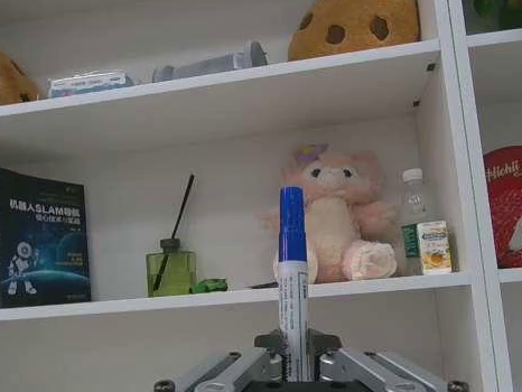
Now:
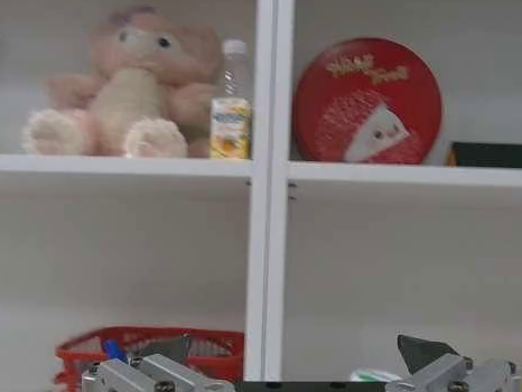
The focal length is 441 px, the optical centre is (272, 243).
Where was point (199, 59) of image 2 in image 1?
[371, 180]
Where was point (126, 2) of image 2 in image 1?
[295, 139]
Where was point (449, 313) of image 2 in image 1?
out of view
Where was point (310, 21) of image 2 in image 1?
hidden
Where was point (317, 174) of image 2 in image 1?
out of view
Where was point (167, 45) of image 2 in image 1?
[350, 174]
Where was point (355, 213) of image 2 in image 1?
[515, 287]
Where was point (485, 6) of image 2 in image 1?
out of view
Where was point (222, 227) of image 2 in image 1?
[401, 312]
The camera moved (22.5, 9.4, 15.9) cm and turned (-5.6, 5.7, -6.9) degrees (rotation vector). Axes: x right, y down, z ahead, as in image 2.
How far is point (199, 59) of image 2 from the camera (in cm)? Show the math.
Same point in image 1: (371, 180)
Lens distortion: small
Corrected for the turn = (371, 180) rotated by (5.6, -5.7, 6.9) degrees = (337, 147)
Parallax in x = 337 - 199 = 138 px
Pixels from centre = 337 - 272 = 65 px
Depth = (focal length * move right - pixels from centre * move ahead) / parallax = (441 * 22.5 - 65 * 15.9) / 138 = (9922.5 - 1033.5) / 138 = 8889 / 138 = 64.4 cm
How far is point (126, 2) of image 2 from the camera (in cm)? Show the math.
Same point in image 1: (295, 139)
Lens distortion: small
Corrected for the turn = (295, 139) rotated by (5.6, -5.7, 6.9) degrees = (267, 94)
Parallax in x = 267 - 126 = 141 px
Pixels from centre = 267 - 272 = -5 px
Depth = (focal length * move right - pixels from centre * move ahead) / parallax = (441 * 22.5 - (-5) * 15.9) / 141 = (9922.5 - (-79.5)) / 141 = 10002 / 141 = 70.9 cm
